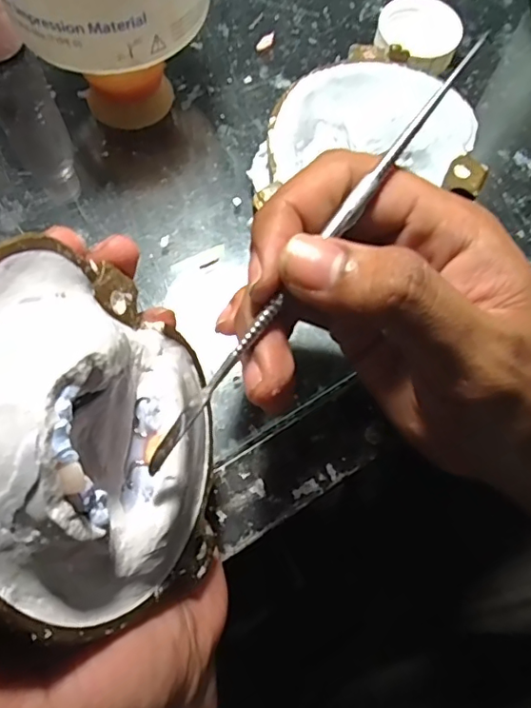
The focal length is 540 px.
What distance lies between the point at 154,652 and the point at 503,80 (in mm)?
330

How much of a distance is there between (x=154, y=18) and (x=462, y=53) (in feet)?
0.623

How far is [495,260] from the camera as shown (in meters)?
0.154

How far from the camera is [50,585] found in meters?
0.119

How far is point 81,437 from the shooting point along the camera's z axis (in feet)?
0.464

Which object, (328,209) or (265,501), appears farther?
(265,501)

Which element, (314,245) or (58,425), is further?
(314,245)

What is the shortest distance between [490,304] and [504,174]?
6.47 inches

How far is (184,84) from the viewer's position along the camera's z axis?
0.964 ft

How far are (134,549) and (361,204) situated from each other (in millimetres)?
113

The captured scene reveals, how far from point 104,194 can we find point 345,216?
161mm

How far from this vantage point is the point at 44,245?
130 mm

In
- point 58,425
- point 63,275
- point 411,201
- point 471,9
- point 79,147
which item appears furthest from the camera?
point 471,9

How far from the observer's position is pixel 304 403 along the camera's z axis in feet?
0.778

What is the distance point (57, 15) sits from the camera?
0.207m

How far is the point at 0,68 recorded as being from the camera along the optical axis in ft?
0.960

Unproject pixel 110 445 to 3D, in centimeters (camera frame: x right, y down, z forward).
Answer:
(-4.4, 2.6, 15.1)

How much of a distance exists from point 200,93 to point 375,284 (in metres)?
0.213

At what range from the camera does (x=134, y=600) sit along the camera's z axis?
0.468 feet

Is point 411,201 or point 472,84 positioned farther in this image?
point 472,84

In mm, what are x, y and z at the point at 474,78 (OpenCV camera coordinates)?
(119, -157, 305)

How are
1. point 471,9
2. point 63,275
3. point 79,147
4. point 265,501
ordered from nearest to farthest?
point 63,275 → point 265,501 → point 79,147 → point 471,9

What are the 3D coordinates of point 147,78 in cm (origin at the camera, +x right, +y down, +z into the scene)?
(-6.0, -13.9, 27.2)
